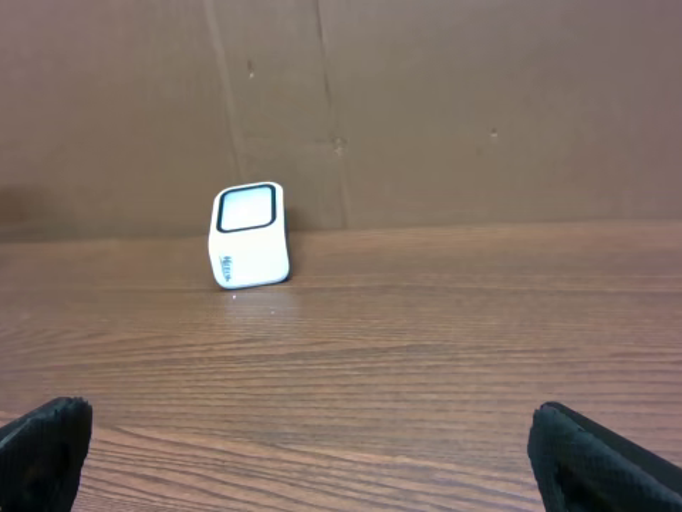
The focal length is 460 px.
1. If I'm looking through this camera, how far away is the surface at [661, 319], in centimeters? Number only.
39.7
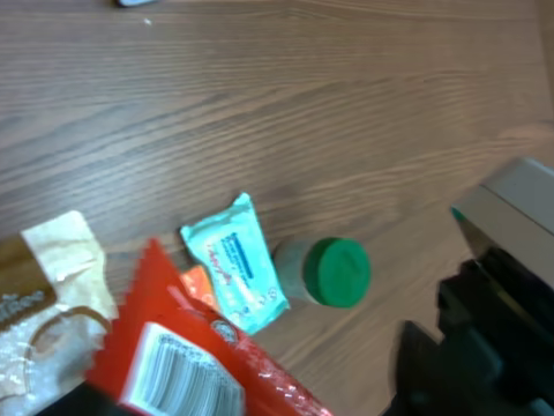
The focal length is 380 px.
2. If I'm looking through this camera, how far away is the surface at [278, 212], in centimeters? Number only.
41.7
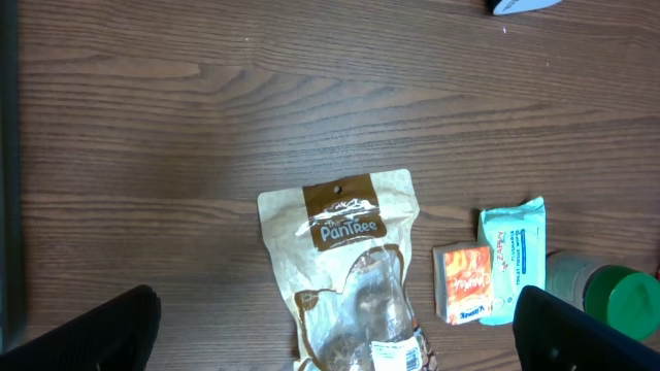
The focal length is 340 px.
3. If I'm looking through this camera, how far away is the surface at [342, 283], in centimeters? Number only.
31.6
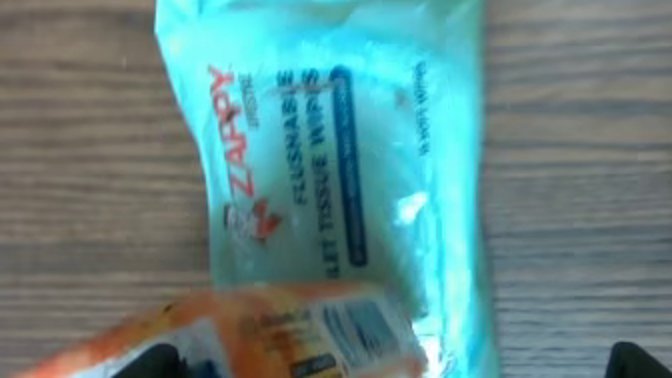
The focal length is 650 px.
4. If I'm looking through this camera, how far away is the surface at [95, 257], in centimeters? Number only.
20.1
